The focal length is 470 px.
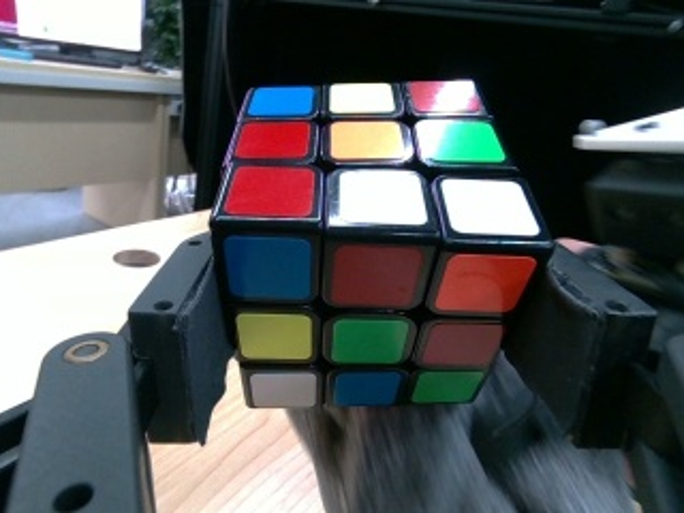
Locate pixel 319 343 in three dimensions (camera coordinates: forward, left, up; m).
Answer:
(0.093, 0.005, -0.017)

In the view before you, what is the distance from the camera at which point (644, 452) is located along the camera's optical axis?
6.7 cm

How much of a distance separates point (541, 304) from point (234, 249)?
2.17 inches

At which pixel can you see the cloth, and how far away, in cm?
(422,458), 13.4 cm

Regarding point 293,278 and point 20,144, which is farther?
point 20,144

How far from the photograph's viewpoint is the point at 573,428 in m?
0.076

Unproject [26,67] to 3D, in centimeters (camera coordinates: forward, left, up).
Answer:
(135.5, 96.1, 57.8)

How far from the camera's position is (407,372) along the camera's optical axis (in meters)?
0.099

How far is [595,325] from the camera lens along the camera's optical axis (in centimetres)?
7.0

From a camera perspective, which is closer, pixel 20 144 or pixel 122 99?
pixel 20 144

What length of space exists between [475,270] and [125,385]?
0.059 metres

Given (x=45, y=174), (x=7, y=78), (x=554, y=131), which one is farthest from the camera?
(x=45, y=174)

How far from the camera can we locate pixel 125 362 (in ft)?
0.213

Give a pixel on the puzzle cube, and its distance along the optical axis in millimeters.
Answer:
(377, 246), 80 millimeters

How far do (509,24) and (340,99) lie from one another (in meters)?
1.165

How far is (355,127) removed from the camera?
9.7cm

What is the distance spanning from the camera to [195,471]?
261 millimetres

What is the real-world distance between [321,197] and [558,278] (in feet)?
0.142

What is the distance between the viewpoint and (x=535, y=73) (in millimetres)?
1093
